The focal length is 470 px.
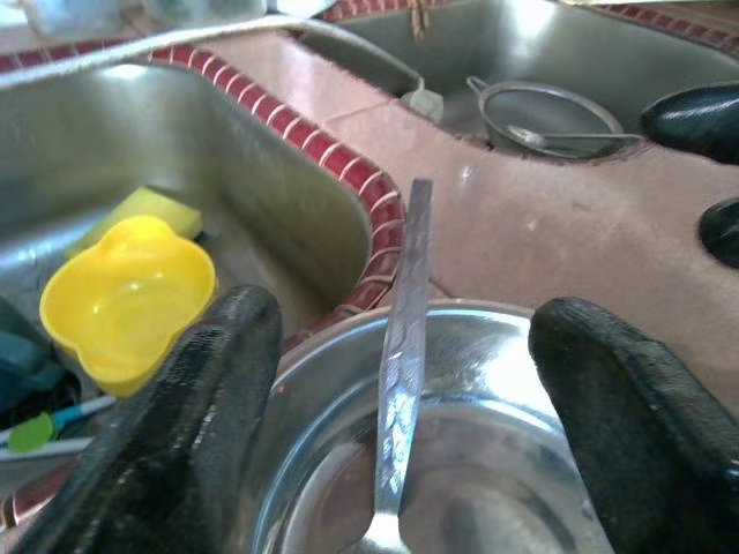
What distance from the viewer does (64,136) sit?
0.368 m

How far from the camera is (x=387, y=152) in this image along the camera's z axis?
27.5 centimetres

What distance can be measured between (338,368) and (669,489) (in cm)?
9.6

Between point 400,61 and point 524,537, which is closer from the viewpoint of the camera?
point 524,537

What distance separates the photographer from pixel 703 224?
0.562 ft

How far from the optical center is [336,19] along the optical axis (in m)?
0.472

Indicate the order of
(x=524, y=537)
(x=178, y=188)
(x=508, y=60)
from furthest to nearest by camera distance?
(x=508, y=60) → (x=178, y=188) → (x=524, y=537)

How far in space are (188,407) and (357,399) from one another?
0.090 metres

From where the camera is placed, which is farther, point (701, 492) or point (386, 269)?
point (386, 269)

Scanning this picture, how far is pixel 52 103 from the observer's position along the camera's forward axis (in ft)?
1.145

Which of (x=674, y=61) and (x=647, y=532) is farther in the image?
(x=674, y=61)

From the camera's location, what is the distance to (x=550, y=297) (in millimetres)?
198

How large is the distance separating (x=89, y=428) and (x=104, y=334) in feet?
0.207

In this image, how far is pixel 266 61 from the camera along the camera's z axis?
362 mm

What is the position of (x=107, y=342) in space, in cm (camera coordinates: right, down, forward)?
(-18.2, 4.7, 31.6)

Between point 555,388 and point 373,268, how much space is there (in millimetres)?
126

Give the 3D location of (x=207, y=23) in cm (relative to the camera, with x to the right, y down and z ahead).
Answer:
(-13.3, -20.2, 37.0)

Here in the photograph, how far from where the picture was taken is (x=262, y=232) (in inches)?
15.42

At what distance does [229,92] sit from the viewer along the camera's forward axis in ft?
1.102

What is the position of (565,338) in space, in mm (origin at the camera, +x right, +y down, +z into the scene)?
(37, 12, 89)

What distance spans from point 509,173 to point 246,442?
23.1 centimetres

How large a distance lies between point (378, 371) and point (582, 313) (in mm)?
74

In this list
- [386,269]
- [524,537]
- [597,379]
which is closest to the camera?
[597,379]
